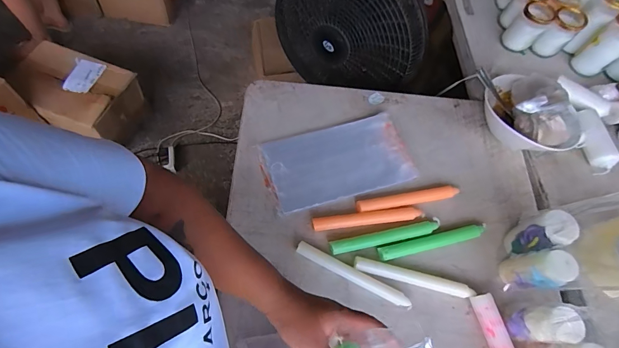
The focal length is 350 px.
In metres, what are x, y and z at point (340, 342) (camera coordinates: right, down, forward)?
(0.030, 0.176, 0.374)

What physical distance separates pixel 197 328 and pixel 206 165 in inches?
51.77

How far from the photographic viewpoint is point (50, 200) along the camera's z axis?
198mm

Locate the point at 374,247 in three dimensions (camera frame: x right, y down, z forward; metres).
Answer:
(0.112, 0.132, 0.647)

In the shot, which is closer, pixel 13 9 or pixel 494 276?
pixel 494 276

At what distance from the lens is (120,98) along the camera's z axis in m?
1.231

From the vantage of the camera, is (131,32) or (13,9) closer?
(13,9)

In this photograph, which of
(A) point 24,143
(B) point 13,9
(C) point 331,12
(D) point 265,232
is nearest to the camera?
(A) point 24,143

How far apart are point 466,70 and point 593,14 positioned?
11.40 inches

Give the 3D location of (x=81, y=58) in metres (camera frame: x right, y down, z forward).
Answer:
(-0.895, -0.455, 1.287)

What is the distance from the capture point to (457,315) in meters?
0.620

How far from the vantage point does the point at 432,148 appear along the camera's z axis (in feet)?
2.474

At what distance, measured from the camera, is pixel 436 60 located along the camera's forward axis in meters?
1.418

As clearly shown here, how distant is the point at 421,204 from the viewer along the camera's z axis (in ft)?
2.263

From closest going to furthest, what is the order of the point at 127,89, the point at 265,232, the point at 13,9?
the point at 265,232, the point at 127,89, the point at 13,9

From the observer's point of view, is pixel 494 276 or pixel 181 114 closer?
pixel 494 276

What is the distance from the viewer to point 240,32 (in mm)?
1788

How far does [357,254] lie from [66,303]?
512mm

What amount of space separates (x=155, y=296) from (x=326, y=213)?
1.488 ft

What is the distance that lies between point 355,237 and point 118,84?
3.612 feet

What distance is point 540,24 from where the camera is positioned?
860 mm

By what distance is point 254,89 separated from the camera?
76.8cm

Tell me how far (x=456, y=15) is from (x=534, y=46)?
0.206 m
